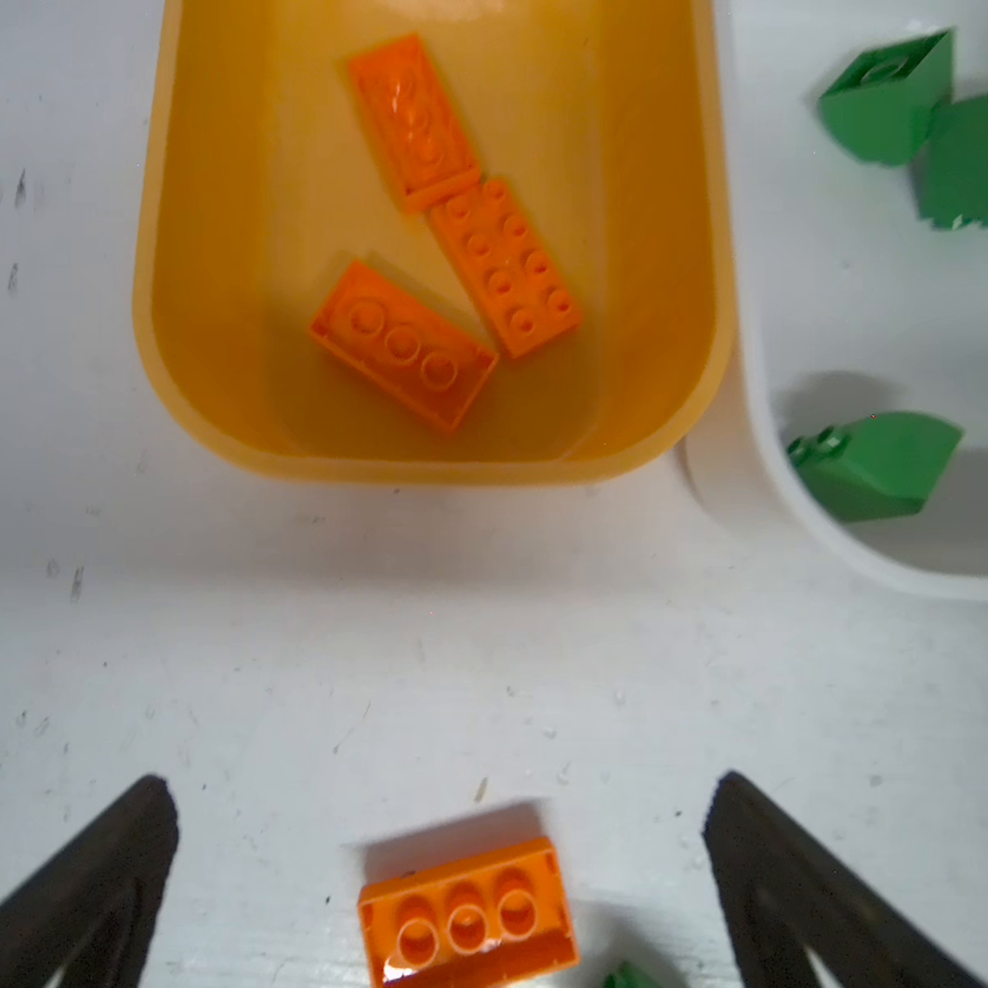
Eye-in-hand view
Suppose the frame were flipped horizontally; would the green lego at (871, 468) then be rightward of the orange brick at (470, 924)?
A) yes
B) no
B
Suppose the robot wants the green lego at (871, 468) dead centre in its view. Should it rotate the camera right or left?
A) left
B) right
B
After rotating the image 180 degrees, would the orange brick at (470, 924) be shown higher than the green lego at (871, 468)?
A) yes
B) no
A
